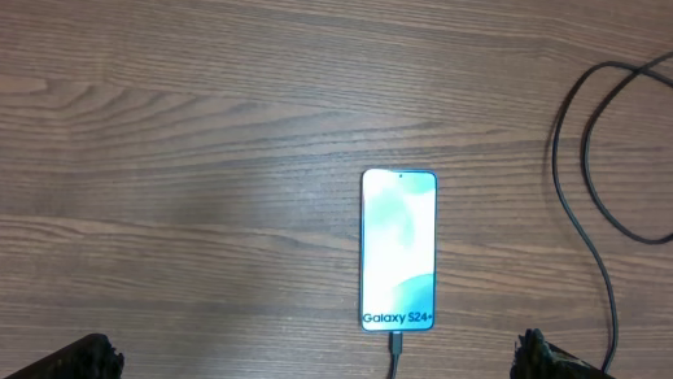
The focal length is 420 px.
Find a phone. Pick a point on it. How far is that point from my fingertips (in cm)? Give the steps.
Where the fingertips would meet: at (317, 359), depth ≈ 9.5 cm
Phone: at (400, 191), depth ≈ 41.5 cm
Forward = object depth - fingertip depth = 41.5 - 9.5 = 32.0 cm
Right of the fingertips ≈ 7.8 cm
Down from the fingertips ≈ -5.2 cm
Straight-line distance = √(forward² + right² + down²) = √(32.0² + 7.8² + (-5.2)²) = 33.3 cm
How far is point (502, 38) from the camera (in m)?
0.439
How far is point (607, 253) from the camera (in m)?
0.458
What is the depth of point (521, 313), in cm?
44.3
